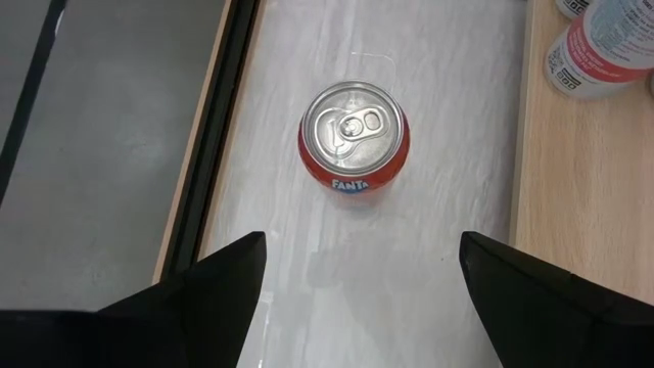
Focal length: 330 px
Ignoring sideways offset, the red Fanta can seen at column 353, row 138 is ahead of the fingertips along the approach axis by 7.7 centimeters.
